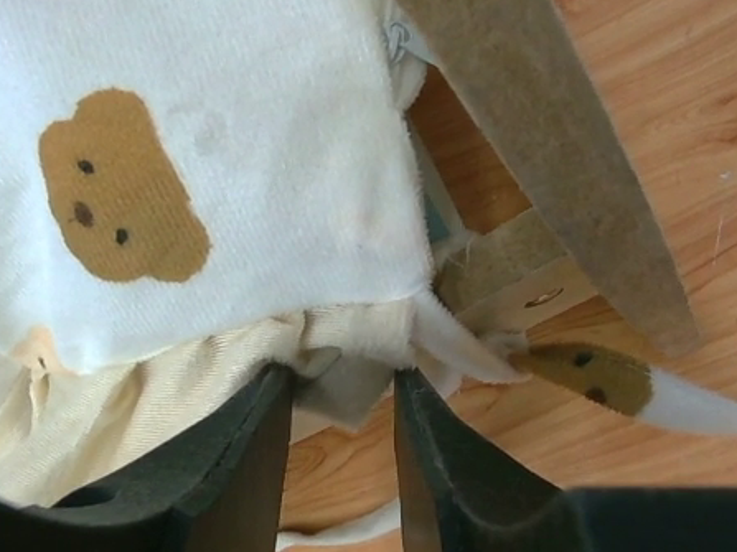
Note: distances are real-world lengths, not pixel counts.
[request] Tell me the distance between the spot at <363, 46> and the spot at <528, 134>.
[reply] 61 millimeters
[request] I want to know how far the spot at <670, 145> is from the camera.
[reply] 239 millimeters
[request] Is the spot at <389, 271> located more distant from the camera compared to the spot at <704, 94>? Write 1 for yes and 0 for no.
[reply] 0
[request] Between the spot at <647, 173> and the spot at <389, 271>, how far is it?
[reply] 154 millimeters
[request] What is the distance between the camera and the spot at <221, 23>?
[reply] 124 millimeters
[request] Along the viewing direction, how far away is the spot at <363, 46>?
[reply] 124 millimeters
